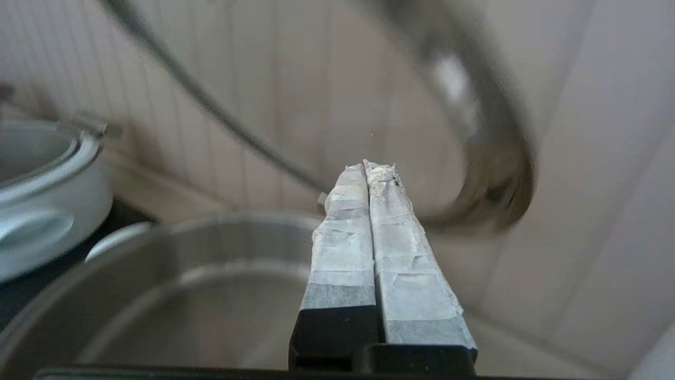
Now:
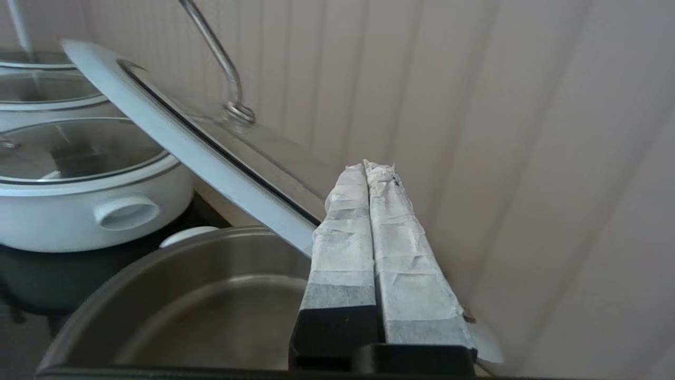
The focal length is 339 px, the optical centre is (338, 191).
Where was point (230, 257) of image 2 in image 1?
[177, 254]
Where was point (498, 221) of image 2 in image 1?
[450, 162]
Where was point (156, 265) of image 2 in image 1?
[90, 274]
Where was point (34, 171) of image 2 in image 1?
out of view
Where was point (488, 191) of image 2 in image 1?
[437, 134]
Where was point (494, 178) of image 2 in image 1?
[442, 119]
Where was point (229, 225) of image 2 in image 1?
[164, 223]
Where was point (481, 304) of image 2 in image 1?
[444, 246]
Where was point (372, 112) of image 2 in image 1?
[306, 72]
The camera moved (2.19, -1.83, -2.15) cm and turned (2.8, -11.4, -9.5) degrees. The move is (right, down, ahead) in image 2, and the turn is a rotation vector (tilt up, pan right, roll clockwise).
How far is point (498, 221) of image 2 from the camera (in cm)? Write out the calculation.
Match in image 1: (450, 162)
Lens distortion: small
Without the rotation = (450, 162) rotated by (-2.8, 11.4, 9.5) degrees = (533, 203)
Disparity in x = 533 − 498 = 35 px
Pixels from centre = 533 − 338 = 195 px
Depth = (focal length × move right − pixels from centre × move ahead) / disparity = (339 × 2.19 − 195 × (-2.15)) / 35 = (742.41 − (-419.25)) / 35 = 1161.66 / 35 = 33.2 cm
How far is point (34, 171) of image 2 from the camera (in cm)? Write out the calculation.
Match in image 1: out of view, so can't triangulate
Estimated depth ≈ 49.6 cm
